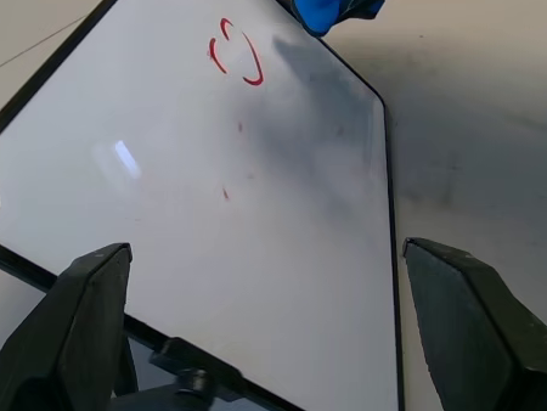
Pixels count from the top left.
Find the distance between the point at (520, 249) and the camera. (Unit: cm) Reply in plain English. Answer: The picture puts the point at (520, 249) at a depth of 28.7 cm.
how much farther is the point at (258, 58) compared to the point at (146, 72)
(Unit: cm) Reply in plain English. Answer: The point at (258, 58) is more remote from the camera than the point at (146, 72) by 7.2 cm.
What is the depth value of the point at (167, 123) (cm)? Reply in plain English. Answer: The z-distance from the camera to the point at (167, 123) is 22.0 cm.
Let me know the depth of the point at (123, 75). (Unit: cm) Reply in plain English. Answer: From the lens, the point at (123, 75) is about 21.3 cm away.
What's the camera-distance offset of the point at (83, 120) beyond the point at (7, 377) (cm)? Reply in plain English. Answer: The camera's distance to the point at (83, 120) is greater than its distance to the point at (7, 377) by 11.9 cm.
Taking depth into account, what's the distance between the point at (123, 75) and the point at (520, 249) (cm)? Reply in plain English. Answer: The distance separating the point at (123, 75) and the point at (520, 249) is roughly 23.8 cm.
